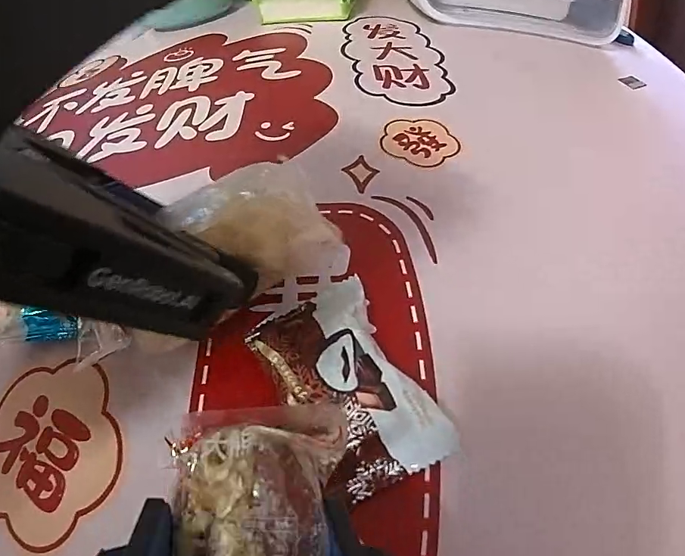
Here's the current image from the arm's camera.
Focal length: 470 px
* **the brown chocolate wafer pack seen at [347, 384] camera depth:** 5.9 inches
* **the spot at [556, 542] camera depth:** 5.1 inches
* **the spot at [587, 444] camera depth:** 6.0 inches
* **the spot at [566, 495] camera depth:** 5.5 inches
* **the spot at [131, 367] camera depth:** 7.1 inches
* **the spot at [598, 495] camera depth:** 5.5 inches
